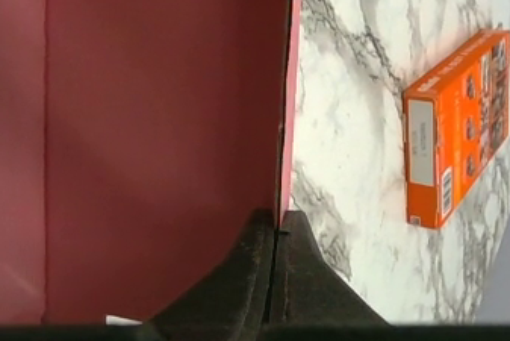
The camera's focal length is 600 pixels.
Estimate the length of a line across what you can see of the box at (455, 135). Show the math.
Real size ~ 12.3 cm
Edges: (453, 212), (458, 48)
Size in pixels = sqrt((458 - 453)**2 + (212 - 48)**2) = 164 px
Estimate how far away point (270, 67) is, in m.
0.141
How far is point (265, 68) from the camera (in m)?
0.142
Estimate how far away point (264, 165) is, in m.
0.146
